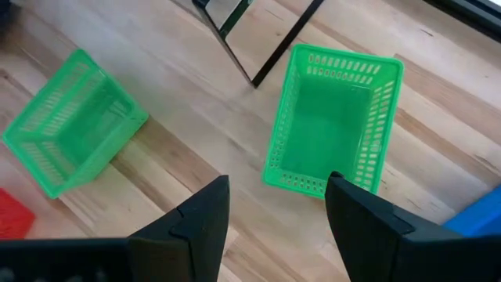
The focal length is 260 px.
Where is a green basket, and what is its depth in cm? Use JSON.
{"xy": [82, 117], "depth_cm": 36.8}
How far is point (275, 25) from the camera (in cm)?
33.6
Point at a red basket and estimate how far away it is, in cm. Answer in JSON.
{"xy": [16, 215], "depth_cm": 34.7}
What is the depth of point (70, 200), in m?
0.36
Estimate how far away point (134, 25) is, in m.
0.37
